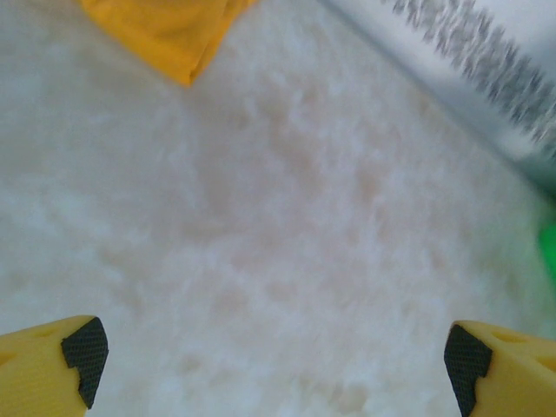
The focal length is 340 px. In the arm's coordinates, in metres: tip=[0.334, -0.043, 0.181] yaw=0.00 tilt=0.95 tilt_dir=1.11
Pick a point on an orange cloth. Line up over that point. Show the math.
Orange cloth: pixel (176, 35)
Spot straight below the gripper: (141, 337)
Offset right in the picture: about -0.013 m (as if seen from straight overhead; perspective puts the point's pixel right of the landing spot)
Offset up in the picture: about 0.226 m
Picture right, in the arm's axes = (cos(yaw), sin(yaw)) = (cos(0.00), sin(0.00)) = (1.000, 0.000)
Picture up, in the arm's axes = (-sin(yaw), cos(yaw)) = (0.000, 1.000)
Move = offset right * picture right + offset up * picture up = -0.013 * (1.000, 0.000) + 0.226 * (0.000, 1.000) = (-0.013, 0.226) m
Goal = tip + move = (0.334, -0.043) + (-0.013, 0.226) = (0.321, 0.183) m
Length of the move = sqrt((-0.013)^2 + 0.226^2) = 0.226 m
Lined up before moving (within 0.02 m)? 0.226 >= 0.02, so no
